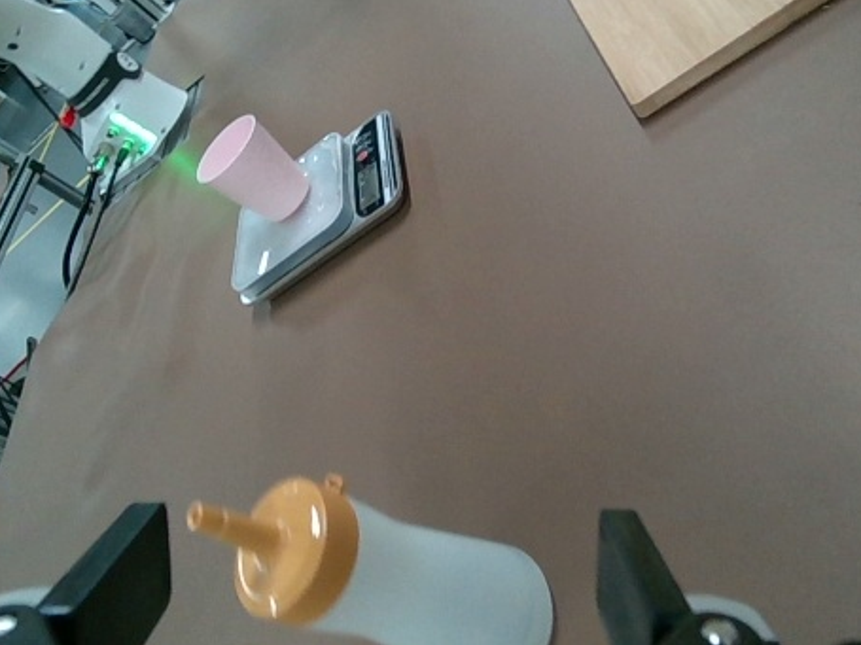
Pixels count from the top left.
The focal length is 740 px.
### Would it be false to say the bottle near (460, 604) is to the right of the orange cap near (296, 541) from the camera's view?
no

### If the robot must leave behind whichever item appears nearer the bottom of the photo, which of the cup or the bottle near (460, 604) does it take?
the cup

### In a camera coordinate system whose z axis points into the scene, would the orange cap near (296, 541) sit at a higher z than the cup?
no

### Which direction, left or right as seen by the camera, moves the bottle near (460, 604) horizontally farther from the cup?
right

### A person stands in front of the camera, facing it. Which of their hands, left or right, is farther from the orange cap near (296, 541)?
left

### If depth is the z coordinate along the optical axis, pointing away from the lens, is the depth of the cup higher than that of the bottle near (460, 604)?
yes

